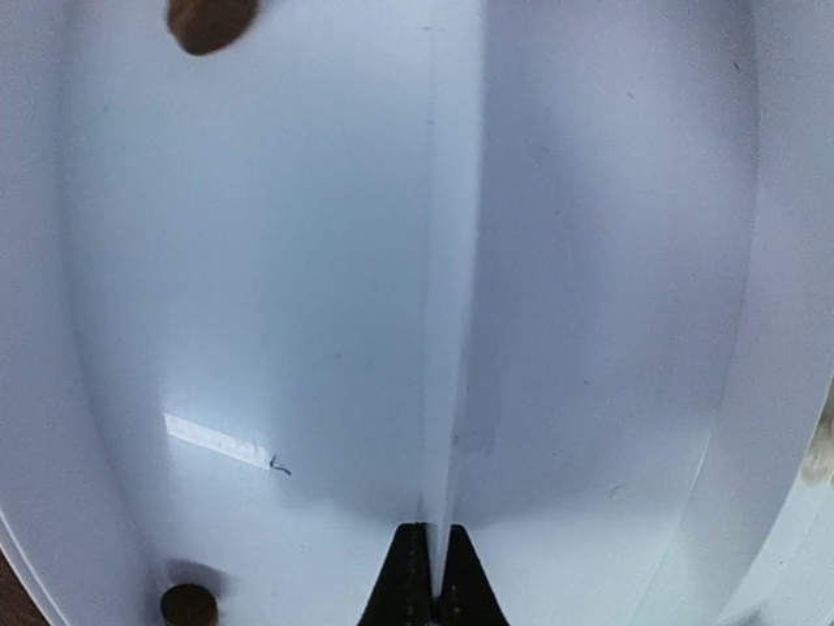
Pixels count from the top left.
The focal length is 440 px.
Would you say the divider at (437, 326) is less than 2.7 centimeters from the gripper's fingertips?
No.
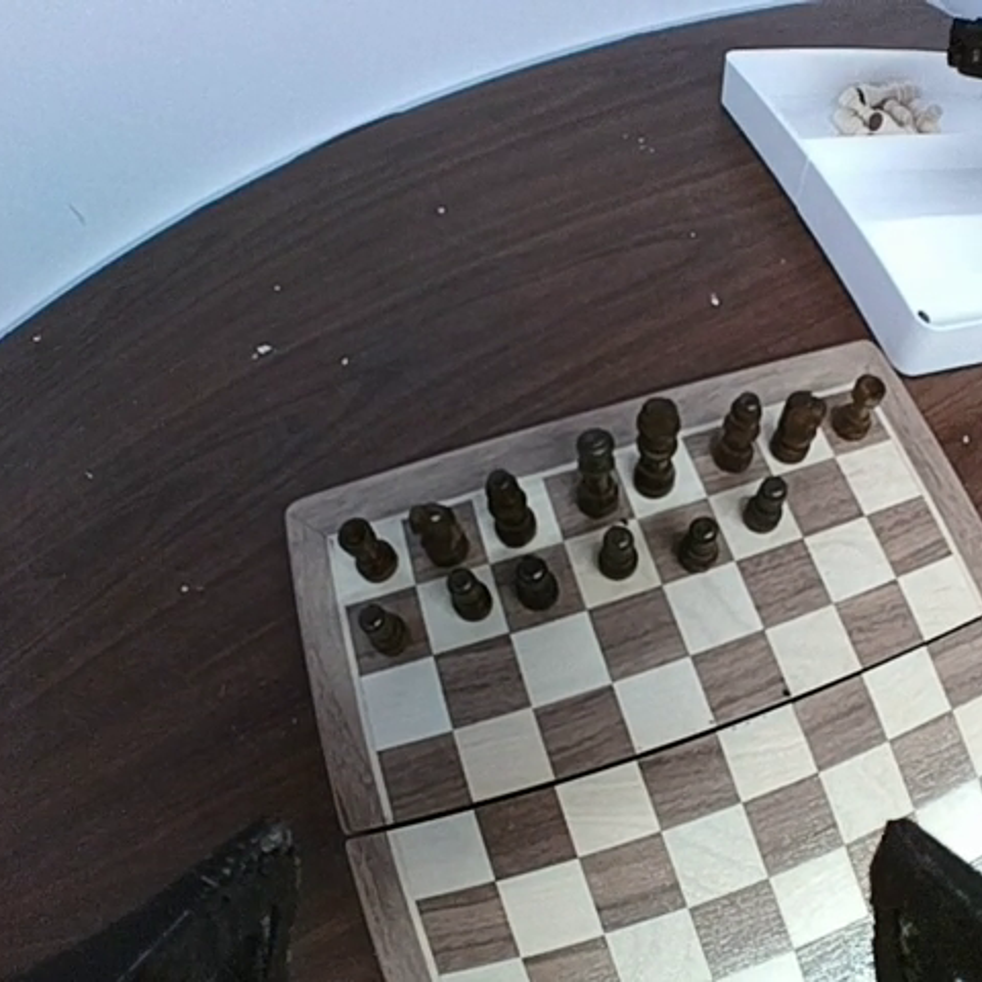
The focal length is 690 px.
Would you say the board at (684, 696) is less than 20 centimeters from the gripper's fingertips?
Yes.
